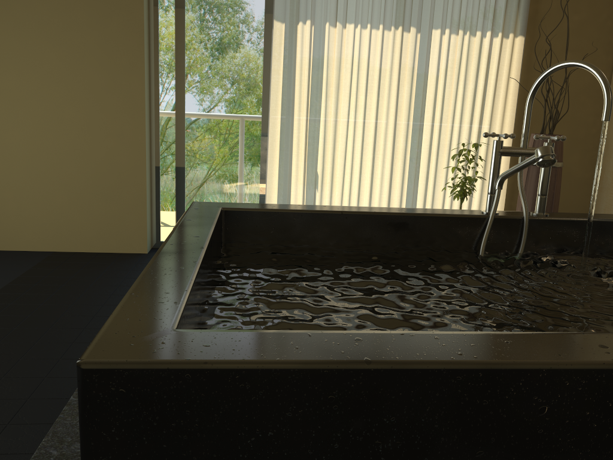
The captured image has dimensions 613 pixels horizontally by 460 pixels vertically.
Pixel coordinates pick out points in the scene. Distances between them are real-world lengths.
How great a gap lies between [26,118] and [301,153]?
185 cm

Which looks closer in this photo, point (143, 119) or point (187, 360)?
point (187, 360)

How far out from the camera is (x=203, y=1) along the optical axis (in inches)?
143

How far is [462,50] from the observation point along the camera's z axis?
3.65 metres

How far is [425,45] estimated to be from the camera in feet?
11.9

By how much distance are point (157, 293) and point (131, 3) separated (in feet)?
10.4

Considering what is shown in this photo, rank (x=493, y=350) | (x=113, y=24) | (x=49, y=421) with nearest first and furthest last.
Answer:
(x=493, y=350), (x=49, y=421), (x=113, y=24)

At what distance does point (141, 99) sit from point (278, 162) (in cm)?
101

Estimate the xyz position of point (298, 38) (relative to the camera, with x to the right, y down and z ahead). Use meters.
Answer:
(-0.05, -1.23, 3.54)

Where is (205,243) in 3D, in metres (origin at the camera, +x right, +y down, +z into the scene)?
(-0.21, 0.05, 1.12)

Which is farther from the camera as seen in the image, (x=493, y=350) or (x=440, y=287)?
(x=440, y=287)

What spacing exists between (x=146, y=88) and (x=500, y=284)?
297 centimetres

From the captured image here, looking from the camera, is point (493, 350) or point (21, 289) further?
point (21, 289)

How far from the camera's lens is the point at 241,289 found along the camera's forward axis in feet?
3.91

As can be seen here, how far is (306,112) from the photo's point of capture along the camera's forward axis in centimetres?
364

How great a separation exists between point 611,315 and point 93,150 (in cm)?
332

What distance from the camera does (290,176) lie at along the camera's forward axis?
372 cm

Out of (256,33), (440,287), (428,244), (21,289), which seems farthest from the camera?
(256,33)

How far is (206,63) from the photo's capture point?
12.2ft

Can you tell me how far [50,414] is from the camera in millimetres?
1785

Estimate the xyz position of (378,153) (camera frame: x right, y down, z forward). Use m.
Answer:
(0.50, -0.48, 3.74)

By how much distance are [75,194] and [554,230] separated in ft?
10.2

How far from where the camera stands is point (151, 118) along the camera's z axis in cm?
376
